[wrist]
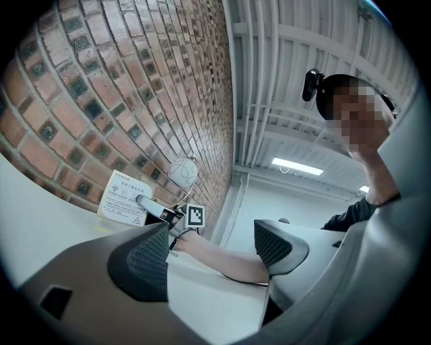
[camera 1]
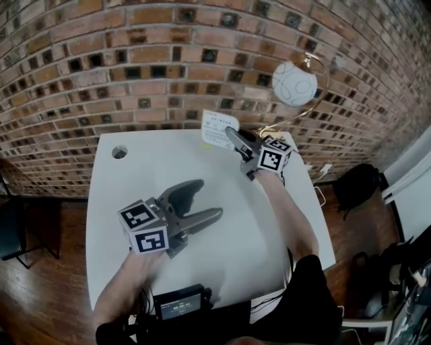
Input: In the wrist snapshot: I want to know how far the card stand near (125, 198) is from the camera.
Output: The camera is 0.198 m from the card stand near (125, 198).
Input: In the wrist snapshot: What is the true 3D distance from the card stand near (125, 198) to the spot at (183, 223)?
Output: roughly 0.157 m
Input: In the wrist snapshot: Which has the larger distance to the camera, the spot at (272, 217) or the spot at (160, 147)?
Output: The spot at (272, 217) is further.
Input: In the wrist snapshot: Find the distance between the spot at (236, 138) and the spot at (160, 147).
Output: Roughly 2.136 m.
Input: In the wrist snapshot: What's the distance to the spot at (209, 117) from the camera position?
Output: It's 0.766 m away.
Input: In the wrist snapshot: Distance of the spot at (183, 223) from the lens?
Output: Depth: 0.230 m.
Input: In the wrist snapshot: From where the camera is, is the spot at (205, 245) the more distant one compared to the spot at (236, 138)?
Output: No
